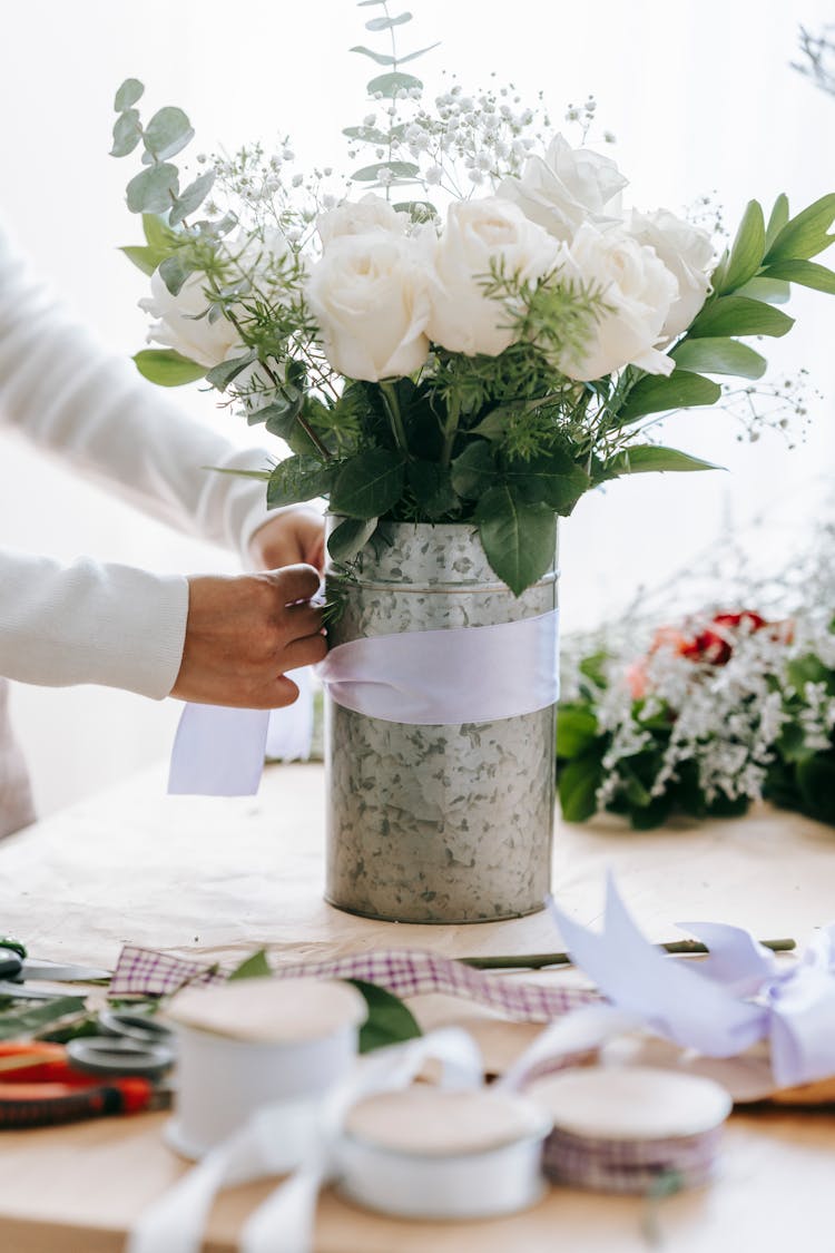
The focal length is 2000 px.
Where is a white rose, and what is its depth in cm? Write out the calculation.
Pixel: (473, 271)
Opposite edges: (453, 351), (507, 202)
Apparent size = √((507 - 453)² + (351 - 202)²) = 158 px
Real size ≈ 9.3 cm
Distance from the camera = focal length · real size / apparent size = 2000 · 9.3 / 158 = 117.7 cm
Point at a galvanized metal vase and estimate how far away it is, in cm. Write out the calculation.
Pixel: (434, 775)
Opposite edges: (426, 524), (445, 922)
Apparent size = √((445 - 426)² + (922 - 524)²) = 398 px
Real size ≈ 27.1 cm
Distance from the camera = focal length · real size / apparent size = 2000 · 27.1 / 398 = 136.2 cm
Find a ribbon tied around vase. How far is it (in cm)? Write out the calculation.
Pixel: (374, 692)
Opposite edges: (172, 760), (554, 643)
Apparent size = √((554 - 172)² + (760 - 643)²) = 400 px
Real size ≈ 27.0 cm
Distance from the camera = focal length · real size / apparent size = 2000 · 27.0 / 400 = 135.0 cm
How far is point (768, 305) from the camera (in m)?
1.336
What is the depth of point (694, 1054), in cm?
109.3
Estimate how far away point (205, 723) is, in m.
1.478
